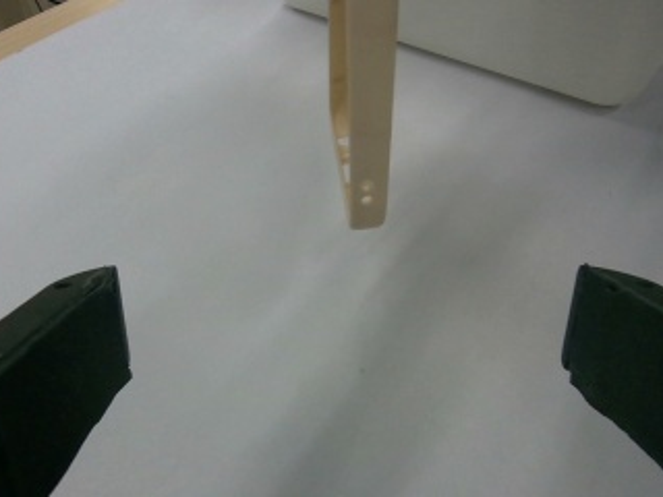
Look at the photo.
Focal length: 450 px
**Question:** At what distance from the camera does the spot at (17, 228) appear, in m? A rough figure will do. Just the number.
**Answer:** 0.23

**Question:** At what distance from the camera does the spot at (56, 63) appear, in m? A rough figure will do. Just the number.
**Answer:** 0.33

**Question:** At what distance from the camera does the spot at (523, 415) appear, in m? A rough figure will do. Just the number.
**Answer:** 0.17

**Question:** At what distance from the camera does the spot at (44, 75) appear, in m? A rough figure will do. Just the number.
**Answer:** 0.32

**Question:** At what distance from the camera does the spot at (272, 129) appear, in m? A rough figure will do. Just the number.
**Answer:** 0.27

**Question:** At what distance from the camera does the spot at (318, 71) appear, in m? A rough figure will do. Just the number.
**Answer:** 0.31

